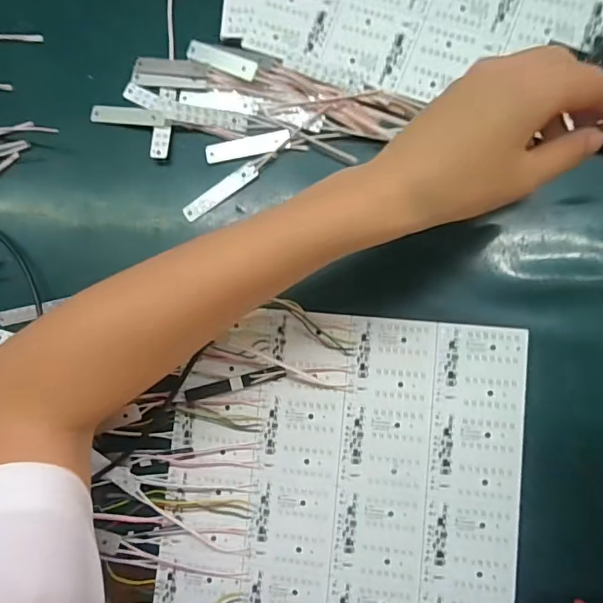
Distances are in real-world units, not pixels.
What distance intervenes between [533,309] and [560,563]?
16.2 centimetres

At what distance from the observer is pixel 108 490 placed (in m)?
0.309

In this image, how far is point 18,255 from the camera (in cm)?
34.8

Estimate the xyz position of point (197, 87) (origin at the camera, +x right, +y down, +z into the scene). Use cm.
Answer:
(-7.7, -15.3, 36.7)

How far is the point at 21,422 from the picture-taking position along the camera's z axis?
21.7 centimetres

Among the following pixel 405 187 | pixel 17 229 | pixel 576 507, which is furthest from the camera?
pixel 17 229

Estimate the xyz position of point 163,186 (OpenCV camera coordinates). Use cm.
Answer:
(-10.2, -8.3, 35.9)

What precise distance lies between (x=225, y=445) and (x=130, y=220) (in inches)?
6.94

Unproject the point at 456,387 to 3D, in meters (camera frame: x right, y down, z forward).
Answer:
(0.101, 0.058, 0.325)

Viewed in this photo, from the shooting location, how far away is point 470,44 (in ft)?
1.179

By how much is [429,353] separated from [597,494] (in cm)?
13.7

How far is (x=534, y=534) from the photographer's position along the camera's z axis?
0.306 meters

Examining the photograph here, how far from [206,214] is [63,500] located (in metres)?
0.217

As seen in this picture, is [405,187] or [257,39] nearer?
[405,187]

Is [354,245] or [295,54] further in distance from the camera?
[295,54]

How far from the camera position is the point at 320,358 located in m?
0.331

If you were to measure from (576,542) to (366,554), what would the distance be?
0.434 ft

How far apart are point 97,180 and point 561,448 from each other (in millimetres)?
369

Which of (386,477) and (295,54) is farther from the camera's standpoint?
(295,54)

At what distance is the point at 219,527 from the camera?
0.309 meters

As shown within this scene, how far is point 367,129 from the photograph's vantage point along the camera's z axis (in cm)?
35.3

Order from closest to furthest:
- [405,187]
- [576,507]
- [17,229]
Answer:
1. [405,187]
2. [576,507]
3. [17,229]

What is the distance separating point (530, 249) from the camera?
0.343 m
